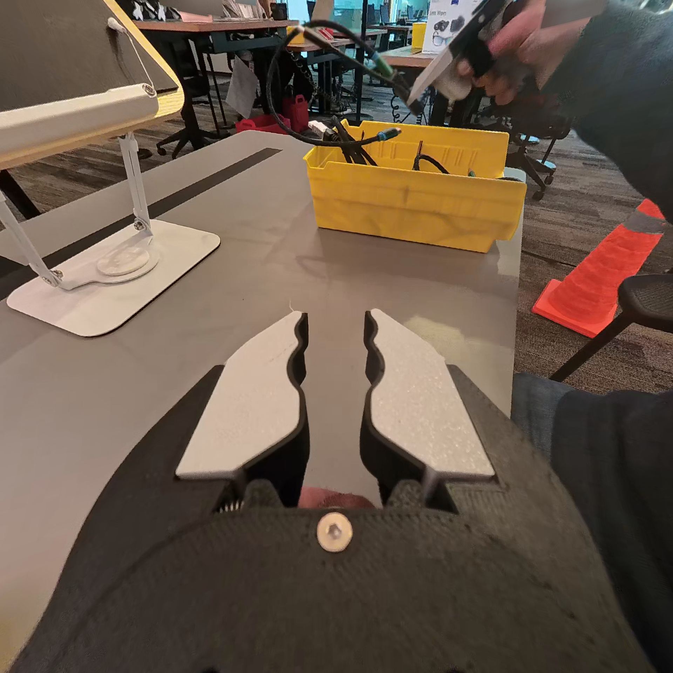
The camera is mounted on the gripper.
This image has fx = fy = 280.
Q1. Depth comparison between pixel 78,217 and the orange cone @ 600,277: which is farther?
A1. I think the orange cone @ 600,277.

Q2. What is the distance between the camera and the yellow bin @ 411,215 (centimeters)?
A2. The depth is 40.0 cm.

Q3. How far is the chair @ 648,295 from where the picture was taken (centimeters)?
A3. The depth is 26.3 cm.

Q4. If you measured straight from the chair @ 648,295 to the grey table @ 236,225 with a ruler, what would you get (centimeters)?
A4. Just about 52.0 cm.

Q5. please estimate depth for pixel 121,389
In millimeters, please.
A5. Pixel 121,389 sits about 266 mm away.

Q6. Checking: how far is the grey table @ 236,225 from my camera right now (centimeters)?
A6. Roughly 46.8 cm.

